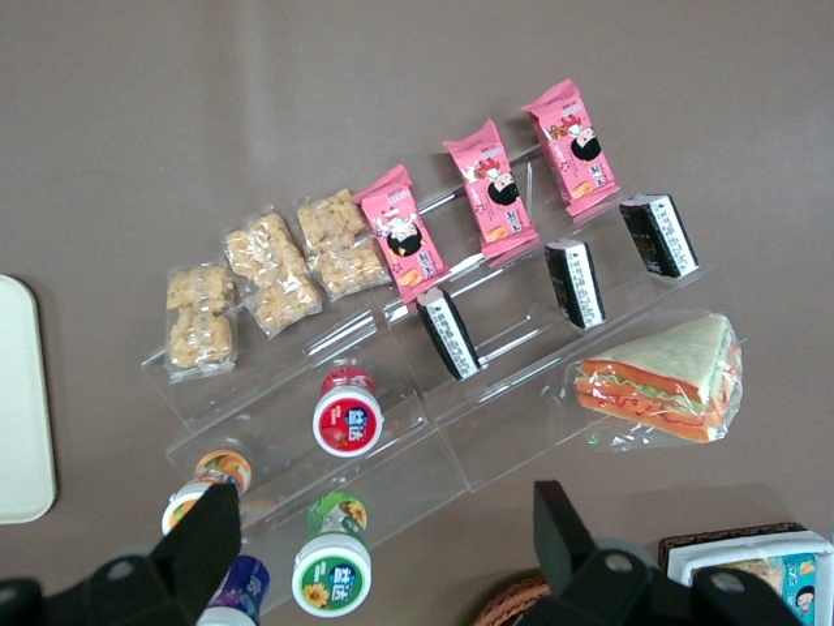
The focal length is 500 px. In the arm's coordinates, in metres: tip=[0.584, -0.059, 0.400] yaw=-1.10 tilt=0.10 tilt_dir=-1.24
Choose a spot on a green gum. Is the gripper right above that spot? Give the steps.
Green gum: at (332, 571)
Where the gripper would land: (378, 311)
Offset right in the image ≈ -0.039 m
Offset up in the image ≈ -0.151 m
Image right, in the arm's axes = (cos(yaw), sin(yaw)) = (cos(-1.10), sin(-1.10)) = (0.454, -0.891)
Image up, in the arm's axes = (-sin(yaw), cos(yaw)) = (0.891, 0.454)
Move = offset right · image right + offset up · image up = -0.039 · (0.454, -0.891) + (-0.151) · (0.891, 0.454) = (-0.152, -0.034) m
Goal = tip + move = (0.584, -0.059) + (-0.152, -0.034) = (0.432, -0.093) m
Length of the move = √((-0.152)² + (-0.034)²) = 0.156 m
Lined up (within 0.02 m)? 0.156 ≥ 0.02, so no
